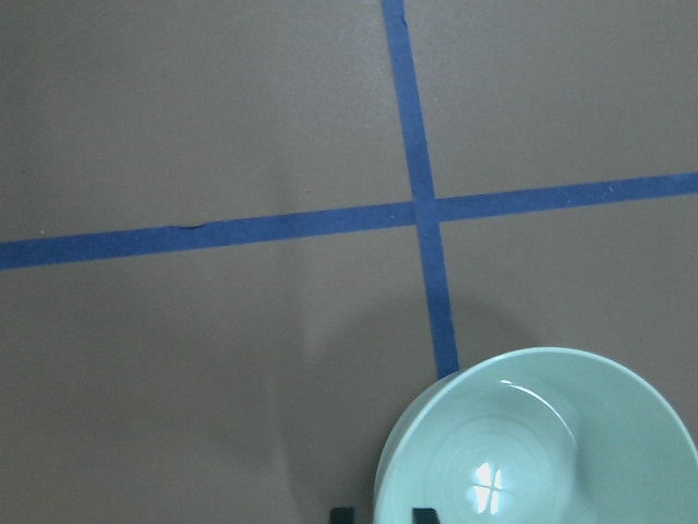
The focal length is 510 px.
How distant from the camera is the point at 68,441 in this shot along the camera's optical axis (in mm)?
184

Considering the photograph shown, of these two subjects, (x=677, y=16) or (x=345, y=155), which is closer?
(x=345, y=155)

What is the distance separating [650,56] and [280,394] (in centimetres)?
22.7

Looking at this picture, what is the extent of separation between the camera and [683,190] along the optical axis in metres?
0.233

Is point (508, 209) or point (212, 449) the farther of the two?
point (508, 209)

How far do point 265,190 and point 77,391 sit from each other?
0.103 meters

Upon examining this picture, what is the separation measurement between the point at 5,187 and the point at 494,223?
0.193 metres

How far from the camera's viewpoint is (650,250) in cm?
22.8

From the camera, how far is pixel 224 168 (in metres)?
0.201

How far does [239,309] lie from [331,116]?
0.286 ft

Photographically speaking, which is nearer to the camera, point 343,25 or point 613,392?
point 613,392

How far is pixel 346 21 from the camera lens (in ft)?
0.700

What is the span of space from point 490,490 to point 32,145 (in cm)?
22.3

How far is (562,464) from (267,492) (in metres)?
0.120

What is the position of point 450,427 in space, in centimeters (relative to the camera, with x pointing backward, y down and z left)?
(-20.1, 6.5, -4.0)

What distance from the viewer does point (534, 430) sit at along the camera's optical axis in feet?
0.682

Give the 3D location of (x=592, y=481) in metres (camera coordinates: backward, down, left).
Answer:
(-0.206, 0.089, -0.099)

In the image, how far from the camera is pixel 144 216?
19.5 cm

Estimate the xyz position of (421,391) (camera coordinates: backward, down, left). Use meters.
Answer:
(-0.207, 0.052, -0.030)

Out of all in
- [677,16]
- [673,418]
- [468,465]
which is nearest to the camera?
[673,418]

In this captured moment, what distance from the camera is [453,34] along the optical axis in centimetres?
22.1

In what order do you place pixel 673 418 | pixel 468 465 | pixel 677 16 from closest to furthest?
pixel 673 418, pixel 468 465, pixel 677 16

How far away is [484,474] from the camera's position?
0.669 feet
